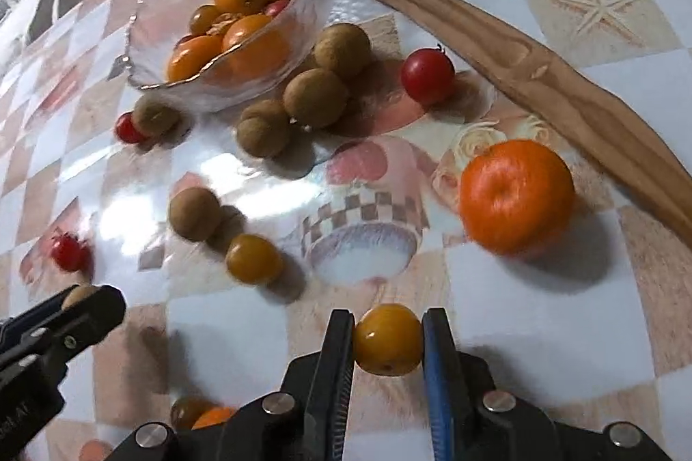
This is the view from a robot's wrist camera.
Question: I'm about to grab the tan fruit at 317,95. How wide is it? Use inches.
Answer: 1 inch

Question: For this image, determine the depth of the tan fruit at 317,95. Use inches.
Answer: 7 inches

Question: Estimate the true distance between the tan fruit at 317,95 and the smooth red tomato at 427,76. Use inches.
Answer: 2 inches

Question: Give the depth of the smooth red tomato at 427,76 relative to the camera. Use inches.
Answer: 6 inches

